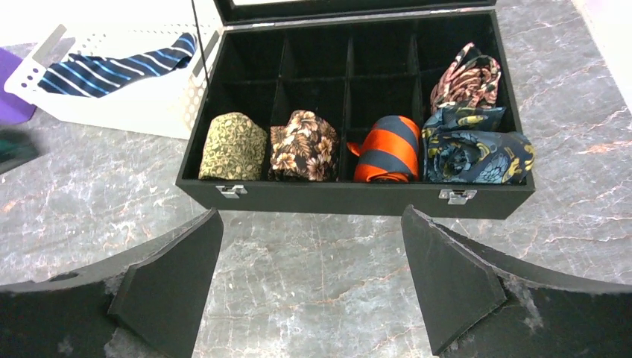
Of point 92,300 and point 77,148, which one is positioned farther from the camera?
point 77,148

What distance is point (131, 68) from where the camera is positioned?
542 mm

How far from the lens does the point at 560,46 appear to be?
1.431 ft

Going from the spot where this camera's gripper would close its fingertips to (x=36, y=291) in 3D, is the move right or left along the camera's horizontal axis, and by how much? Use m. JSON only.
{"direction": "left", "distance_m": 0.044}

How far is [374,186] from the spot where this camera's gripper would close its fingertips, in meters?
0.17

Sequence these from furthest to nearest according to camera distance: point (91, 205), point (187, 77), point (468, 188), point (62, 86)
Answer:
point (62, 86) → point (91, 205) → point (187, 77) → point (468, 188)

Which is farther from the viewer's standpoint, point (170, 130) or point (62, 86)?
point (62, 86)

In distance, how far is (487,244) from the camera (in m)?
0.34

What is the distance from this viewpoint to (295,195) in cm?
34.1

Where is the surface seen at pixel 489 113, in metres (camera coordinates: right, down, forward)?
(0.169, -0.064, 0.309)

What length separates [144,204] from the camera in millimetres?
431

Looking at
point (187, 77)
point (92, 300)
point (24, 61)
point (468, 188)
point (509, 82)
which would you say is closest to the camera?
point (92, 300)

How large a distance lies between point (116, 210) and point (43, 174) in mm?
163

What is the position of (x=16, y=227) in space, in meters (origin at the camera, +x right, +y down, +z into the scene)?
(-0.420, 0.067, 0.450)

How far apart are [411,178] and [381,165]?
0.03 meters

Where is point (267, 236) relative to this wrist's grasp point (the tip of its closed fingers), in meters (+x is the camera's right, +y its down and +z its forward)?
(-0.053, 0.050, 0.232)

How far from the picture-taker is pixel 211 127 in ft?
1.17

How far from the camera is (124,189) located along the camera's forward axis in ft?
1.47

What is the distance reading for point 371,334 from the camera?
0.32 metres

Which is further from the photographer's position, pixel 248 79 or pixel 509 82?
pixel 248 79

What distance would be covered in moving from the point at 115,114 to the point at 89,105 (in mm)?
36

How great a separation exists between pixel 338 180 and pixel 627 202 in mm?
302

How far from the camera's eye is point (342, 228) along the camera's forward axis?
371 mm

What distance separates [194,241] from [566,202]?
388 millimetres

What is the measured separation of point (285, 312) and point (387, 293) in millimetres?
109

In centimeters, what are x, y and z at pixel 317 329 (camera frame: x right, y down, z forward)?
(0.3, 15.2, 32.7)

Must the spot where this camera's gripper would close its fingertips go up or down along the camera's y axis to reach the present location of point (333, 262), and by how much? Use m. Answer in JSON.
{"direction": "down", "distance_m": 0.074}
